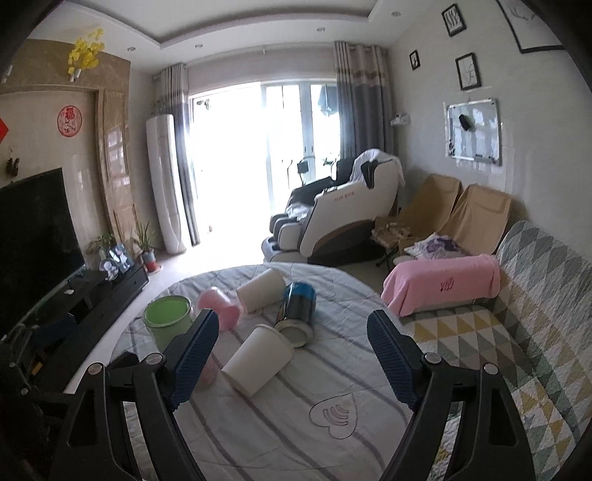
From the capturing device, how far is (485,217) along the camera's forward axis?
97.6 cm

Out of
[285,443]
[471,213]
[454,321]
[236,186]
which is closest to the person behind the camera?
[285,443]

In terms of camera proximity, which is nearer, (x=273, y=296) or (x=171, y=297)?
(x=171, y=297)

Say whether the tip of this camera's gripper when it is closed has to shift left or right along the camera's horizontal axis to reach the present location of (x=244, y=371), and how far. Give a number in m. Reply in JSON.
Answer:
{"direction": "left", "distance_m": 0.059}

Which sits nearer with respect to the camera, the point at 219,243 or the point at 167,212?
the point at 167,212

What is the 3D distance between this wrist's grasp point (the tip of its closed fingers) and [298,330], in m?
0.216

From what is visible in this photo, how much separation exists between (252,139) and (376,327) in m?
3.190

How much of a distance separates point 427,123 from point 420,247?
1329mm

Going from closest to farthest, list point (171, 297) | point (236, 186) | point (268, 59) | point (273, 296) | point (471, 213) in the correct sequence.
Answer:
point (171, 297), point (273, 296), point (471, 213), point (268, 59), point (236, 186)

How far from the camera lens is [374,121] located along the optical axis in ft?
7.390

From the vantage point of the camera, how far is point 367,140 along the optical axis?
232.8 centimetres

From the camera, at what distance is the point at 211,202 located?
313.3 cm

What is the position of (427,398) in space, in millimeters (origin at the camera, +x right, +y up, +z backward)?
(41, -44, -50)

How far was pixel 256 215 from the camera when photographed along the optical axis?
3.180 meters

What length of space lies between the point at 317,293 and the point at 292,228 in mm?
1416

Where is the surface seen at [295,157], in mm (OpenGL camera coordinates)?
(42, 1226, -2729)

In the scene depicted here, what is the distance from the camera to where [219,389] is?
0.270 m

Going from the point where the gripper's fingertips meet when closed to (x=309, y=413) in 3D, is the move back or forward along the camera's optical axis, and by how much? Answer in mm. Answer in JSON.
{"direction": "forward", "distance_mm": 103}

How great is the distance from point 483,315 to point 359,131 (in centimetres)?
229.5

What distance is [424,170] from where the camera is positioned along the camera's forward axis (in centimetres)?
185.4

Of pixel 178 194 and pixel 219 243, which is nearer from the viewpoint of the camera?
pixel 178 194

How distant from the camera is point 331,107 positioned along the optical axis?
7.937 ft

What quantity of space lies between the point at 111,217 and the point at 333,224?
205.5 cm

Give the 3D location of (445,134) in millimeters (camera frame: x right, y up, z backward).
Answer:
(1257, 979, -1370)

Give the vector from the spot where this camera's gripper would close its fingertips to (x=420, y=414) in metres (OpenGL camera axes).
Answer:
(0.035, -0.009, 0.084)

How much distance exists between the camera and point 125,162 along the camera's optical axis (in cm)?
175.9

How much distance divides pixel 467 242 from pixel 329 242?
108.4cm
